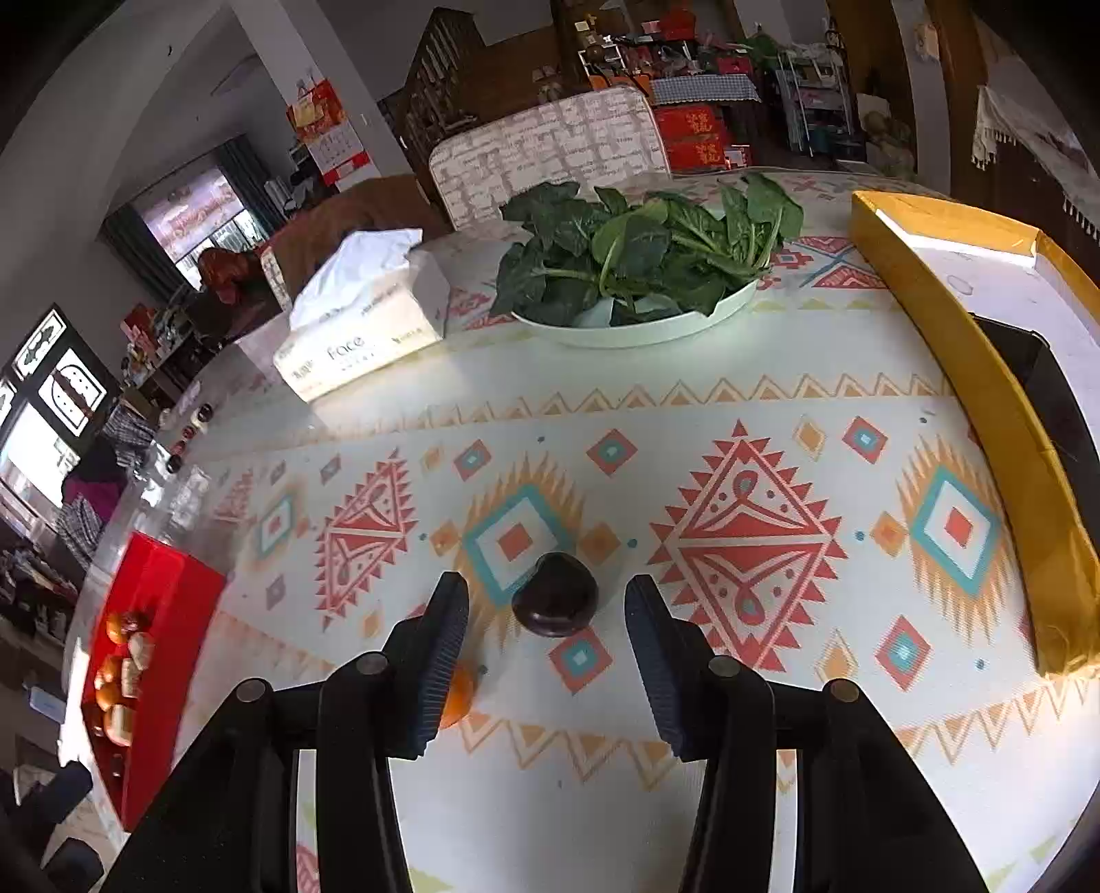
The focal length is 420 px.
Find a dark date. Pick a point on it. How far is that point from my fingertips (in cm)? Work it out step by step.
Where the fingertips would meet: pixel (547, 590), depth ≈ 12.9 cm
Dark date: pixel (556, 596), depth ≈ 13.0 cm
Ahead = object depth − fingertip depth = 13.0 − 12.9 = 0.1 cm
Right of the fingertips ≈ 0.3 cm
Down from the fingertips ≈ 0.2 cm
Straight-line distance = √(ahead² + right² + down²) = √(0.1² + 0.3² + 0.2²) = 0.4 cm
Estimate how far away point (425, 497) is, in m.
0.207
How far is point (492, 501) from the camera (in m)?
0.190
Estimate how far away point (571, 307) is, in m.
0.222
